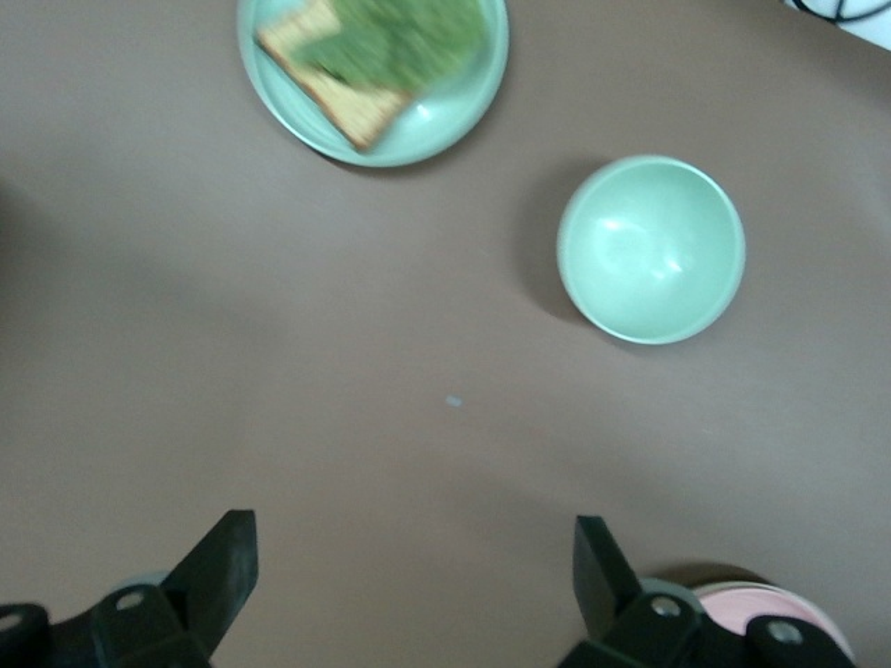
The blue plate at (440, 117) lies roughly 35 cm from the fingertips.
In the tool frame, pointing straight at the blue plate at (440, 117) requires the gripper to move up.
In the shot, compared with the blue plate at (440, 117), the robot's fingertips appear lower.
